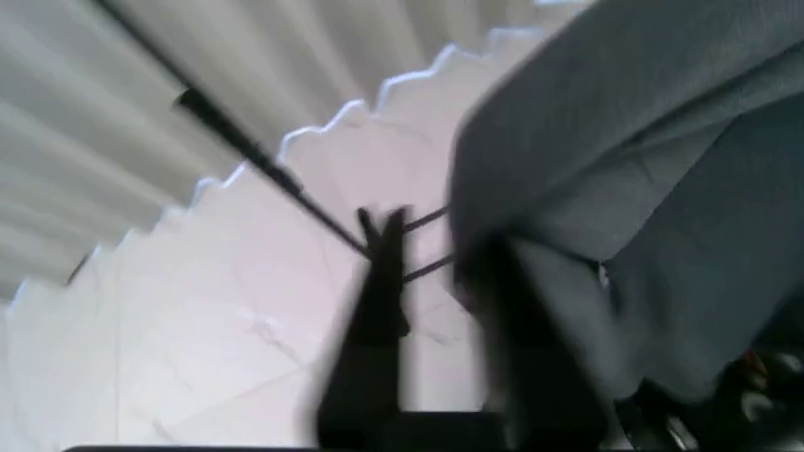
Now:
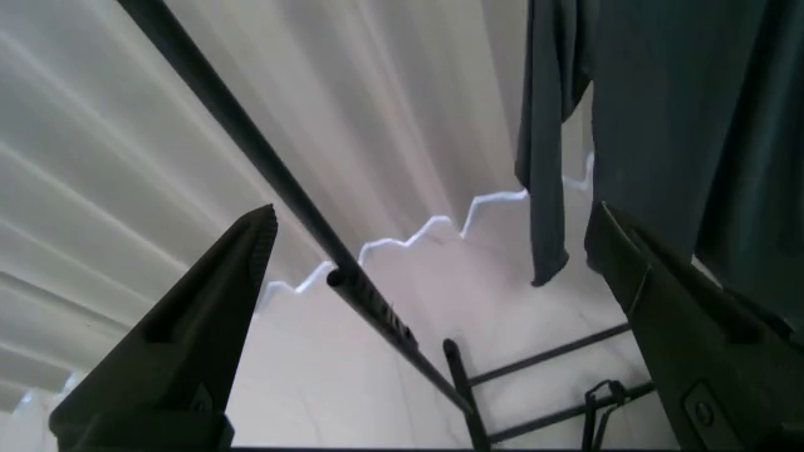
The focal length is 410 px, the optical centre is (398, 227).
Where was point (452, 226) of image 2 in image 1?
[365, 108]
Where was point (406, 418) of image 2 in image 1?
[327, 278]
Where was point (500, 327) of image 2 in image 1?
[407, 192]
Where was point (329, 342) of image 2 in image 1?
[257, 225]
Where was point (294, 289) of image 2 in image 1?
[221, 183]
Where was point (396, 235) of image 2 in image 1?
[312, 121]
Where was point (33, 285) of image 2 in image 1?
out of view
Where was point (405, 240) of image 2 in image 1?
[322, 126]
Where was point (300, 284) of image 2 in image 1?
[227, 177]
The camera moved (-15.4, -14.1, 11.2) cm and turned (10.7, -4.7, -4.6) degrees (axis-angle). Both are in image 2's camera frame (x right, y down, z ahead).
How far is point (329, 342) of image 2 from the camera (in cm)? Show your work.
Same point in image 1: (257, 225)
Lens distortion: small
Without the rotation = (257, 225) rotated by (-10.7, 4.7, 4.6) degrees = (290, 291)
Disparity in y = 291 - 342 = -51 px
Pixels from centre = 291 - 227 = 64 px
Depth = (focal length · move down - pixels from centre · move ahead) / disparity = (410 · (-14.1) - 64 · 11.2) / (-51) = (-5781 - 716.8) / (-51) = -6497.8 / (-51) = 127.4 cm
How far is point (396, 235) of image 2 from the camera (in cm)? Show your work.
Same point in image 1: (312, 121)
Lens distortion: small
Without the rotation = (312, 121) rotated by (-10.7, 4.7, 4.6) degrees = (354, 196)
Disparity in x = 354 - 396 = -42 px
Pixels from centre = 354 - 398 = -44 px
Depth = (focal length · move right - pixels from centre · move ahead) / disparity = (410 · (-15.4) - (-44) · 11.2) / (-42) = (-6314 - (-492.8)) / (-42) = -5821.2 / (-42) = 138.6 cm
